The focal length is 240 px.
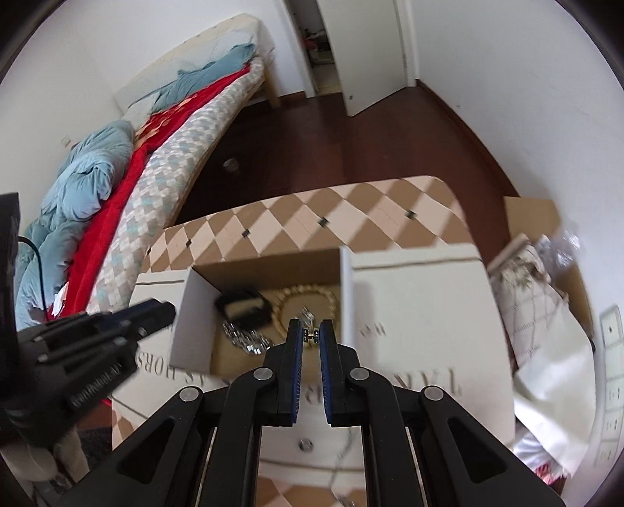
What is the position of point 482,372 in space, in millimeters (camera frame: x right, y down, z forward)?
(178, 111, 182)

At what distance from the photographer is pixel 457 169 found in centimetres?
90.5

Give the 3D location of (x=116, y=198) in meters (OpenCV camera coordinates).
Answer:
(-0.551, -0.190, 0.501)

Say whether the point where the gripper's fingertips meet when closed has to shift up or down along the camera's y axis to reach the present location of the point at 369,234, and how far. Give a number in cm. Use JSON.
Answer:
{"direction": "up", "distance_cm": 7.5}

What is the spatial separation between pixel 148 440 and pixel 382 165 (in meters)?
1.16

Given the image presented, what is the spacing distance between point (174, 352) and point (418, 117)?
5.369 feet

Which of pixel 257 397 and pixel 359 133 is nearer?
pixel 257 397

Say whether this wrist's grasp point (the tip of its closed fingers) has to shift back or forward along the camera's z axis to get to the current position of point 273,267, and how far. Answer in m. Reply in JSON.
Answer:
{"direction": "forward", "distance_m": 0.124}

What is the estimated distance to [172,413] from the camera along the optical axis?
0.169 ft

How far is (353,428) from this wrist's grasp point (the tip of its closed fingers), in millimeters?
144

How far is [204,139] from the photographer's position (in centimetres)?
72.5

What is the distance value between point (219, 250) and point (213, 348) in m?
0.15

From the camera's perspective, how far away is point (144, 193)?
20.98 inches

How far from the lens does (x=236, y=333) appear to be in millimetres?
271

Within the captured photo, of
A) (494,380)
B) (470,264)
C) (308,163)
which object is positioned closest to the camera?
(494,380)

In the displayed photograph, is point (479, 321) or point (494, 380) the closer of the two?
point (494, 380)

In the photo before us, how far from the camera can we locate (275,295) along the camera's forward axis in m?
0.29

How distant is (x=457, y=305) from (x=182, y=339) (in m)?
0.30

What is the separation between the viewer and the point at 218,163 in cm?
142.5

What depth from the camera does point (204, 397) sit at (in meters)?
0.06

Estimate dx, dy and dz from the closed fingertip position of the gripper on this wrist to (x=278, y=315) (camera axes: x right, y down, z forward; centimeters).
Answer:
(-3.8, 2.1, 14.2)

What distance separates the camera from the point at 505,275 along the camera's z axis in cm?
44.4

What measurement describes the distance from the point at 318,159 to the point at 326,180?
19.0 centimetres

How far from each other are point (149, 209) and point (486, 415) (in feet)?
2.47

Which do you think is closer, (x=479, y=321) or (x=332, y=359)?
(x=332, y=359)

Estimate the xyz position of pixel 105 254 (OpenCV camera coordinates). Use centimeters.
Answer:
(-50.1, -2.7, 42.8)

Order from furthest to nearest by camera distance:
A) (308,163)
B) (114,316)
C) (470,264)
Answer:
(308,163)
(470,264)
(114,316)
